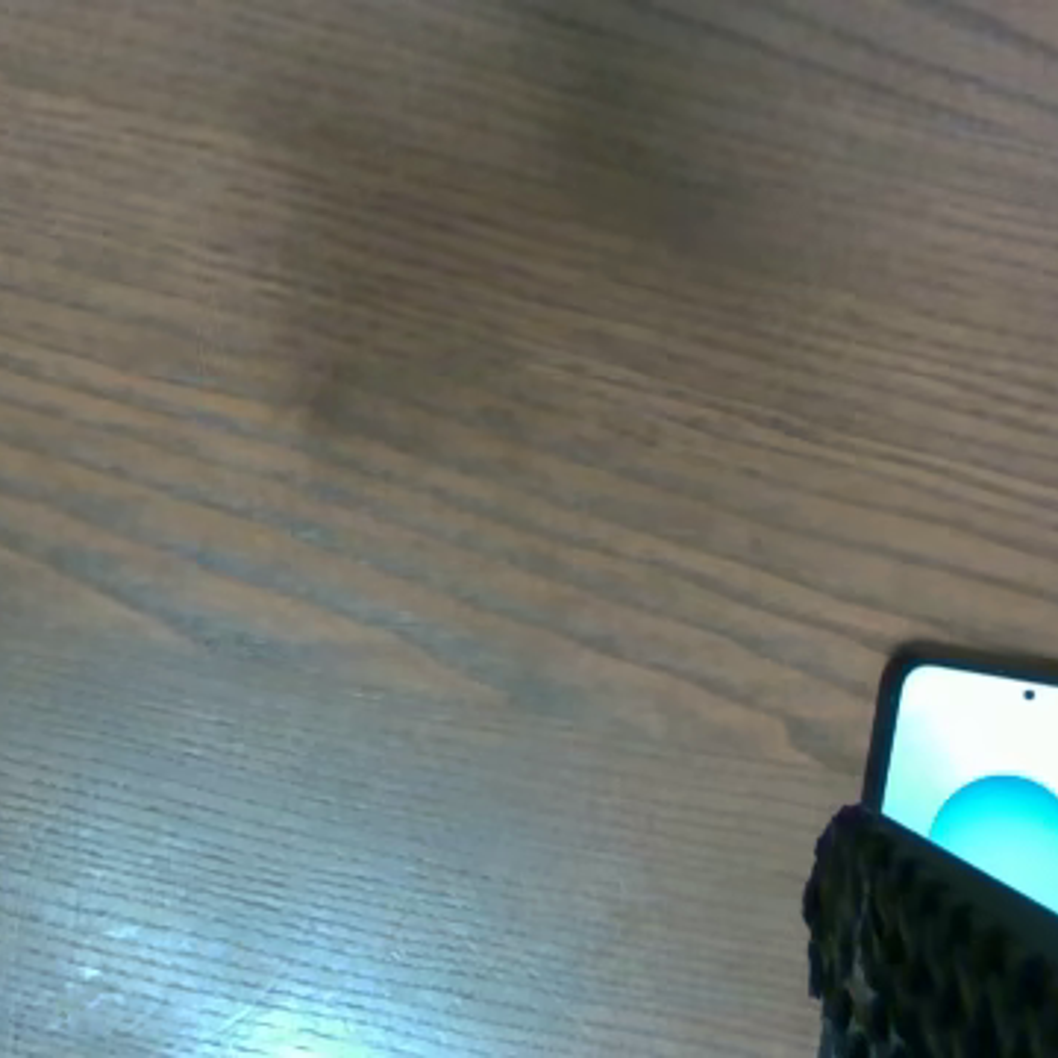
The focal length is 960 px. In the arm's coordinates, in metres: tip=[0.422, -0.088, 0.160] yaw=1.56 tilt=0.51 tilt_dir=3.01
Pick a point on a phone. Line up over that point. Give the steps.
Phone: at (1015, 736)
Where the gripper would land: (345, 685)
Gap right in the picture ~ 0.186 m
Gap up in the picture ~ -0.013 m
Picture right, in the arm's axes = (cos(yaw), sin(yaw)) = (cos(1.56), sin(1.56)) = (0.011, 1.000)
Picture up, in the arm's axes = (-sin(yaw), cos(yaw)) = (-1.000, 0.011)
Move = gap right * picture right + gap up * picture up = 0.186 * (0.011, 1.000) + (-0.013) * (-1.000, 0.011) = (0.015, 0.186) m
Target = tip + move = (0.422, -0.088) + (0.015, 0.186) = (0.437, 0.098) m
Length of the move = sqrt(0.015**2 + 0.186**2) = 0.187 m
Lined up before the move (within 0.02 m)? 0.187 >= 0.02, so no
